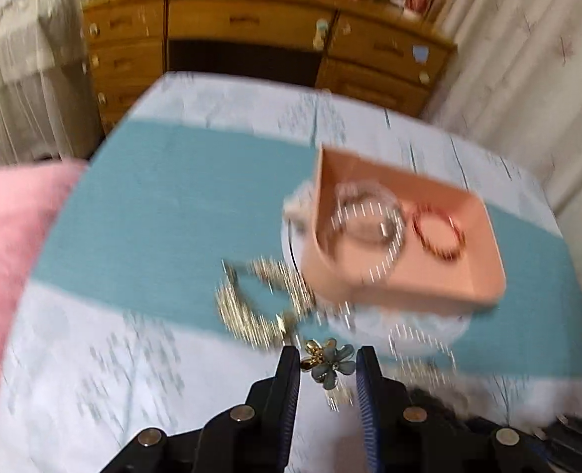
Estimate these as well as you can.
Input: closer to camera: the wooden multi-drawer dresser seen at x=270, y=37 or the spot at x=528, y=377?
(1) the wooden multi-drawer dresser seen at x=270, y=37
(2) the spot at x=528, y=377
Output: 2
